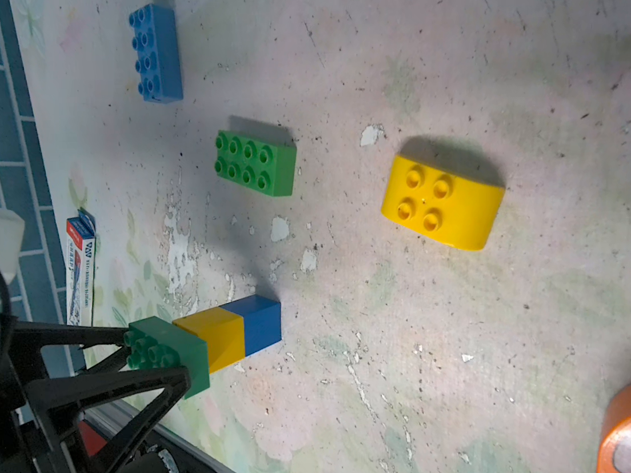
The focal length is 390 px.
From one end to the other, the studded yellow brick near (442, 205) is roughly 2.2 inches.
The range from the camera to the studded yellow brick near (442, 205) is 7.7 inches.
